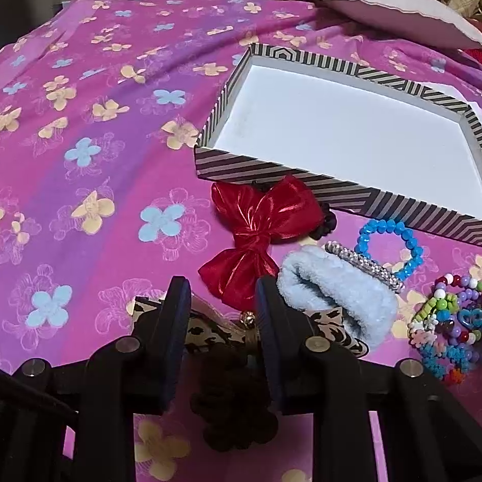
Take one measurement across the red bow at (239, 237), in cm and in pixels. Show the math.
Real size ≈ 10.1 cm
Endpoints: (203, 282), (290, 176)
Apparent size = √((290 − 203)² + (282 − 176)²) = 137 px
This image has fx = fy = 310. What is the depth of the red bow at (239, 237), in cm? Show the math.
Distance from the camera = focal length × real size ÷ apparent size = 310 × 10.1 ÷ 137 = 22.9 cm
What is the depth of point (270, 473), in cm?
13.6
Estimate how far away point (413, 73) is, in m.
0.448
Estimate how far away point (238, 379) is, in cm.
14.9
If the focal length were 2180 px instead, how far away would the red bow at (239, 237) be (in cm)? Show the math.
Distance from the camera = focal length × real size ÷ apparent size = 2180 × 10.1 ÷ 137 = 160.7 cm
